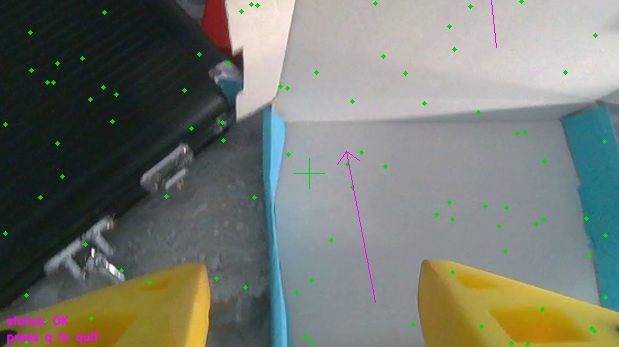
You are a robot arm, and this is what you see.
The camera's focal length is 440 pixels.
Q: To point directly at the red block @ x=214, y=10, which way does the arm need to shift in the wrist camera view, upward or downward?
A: From the wrist cam's viewpoint, getting the tool on the red block @ x=214, y=10 means going up.
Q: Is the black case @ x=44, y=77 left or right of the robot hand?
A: With the gripper as reference, the black case @ x=44, y=77 sits to the left.
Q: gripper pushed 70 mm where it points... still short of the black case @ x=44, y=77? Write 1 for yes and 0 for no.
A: 1
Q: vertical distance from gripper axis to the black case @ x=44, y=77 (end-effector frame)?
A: The end-effector-frame vertical offset from the gripper line to the black case @ x=44, y=77 comes out to 10 mm up.
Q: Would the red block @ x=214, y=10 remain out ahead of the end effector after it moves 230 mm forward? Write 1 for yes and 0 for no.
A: 0
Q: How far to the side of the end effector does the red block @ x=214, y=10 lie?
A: With respect to the gripper tips, the lateral displacement of the red block @ x=214, y=10 is 54 mm left.
